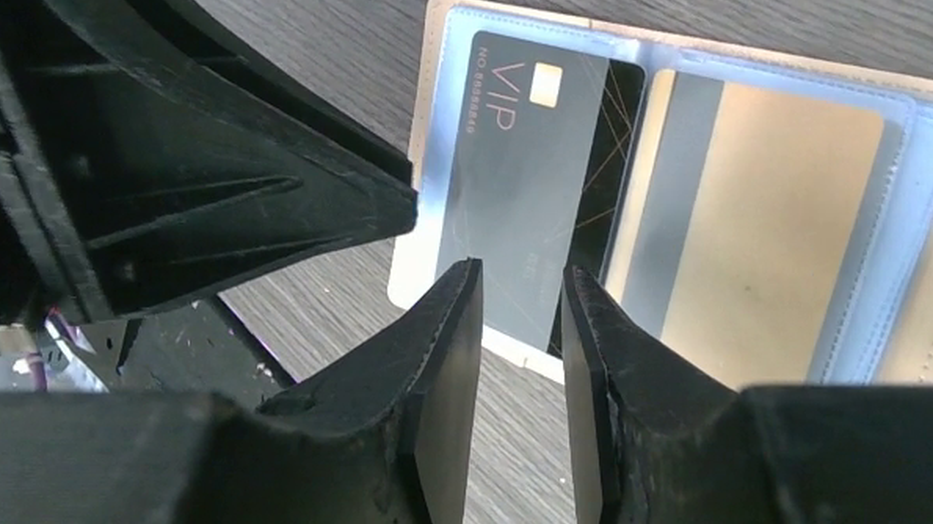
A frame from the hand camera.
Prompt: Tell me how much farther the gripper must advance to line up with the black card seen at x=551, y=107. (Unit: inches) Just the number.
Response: 2.5

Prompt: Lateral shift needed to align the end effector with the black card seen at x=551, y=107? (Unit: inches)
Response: right: 0.4

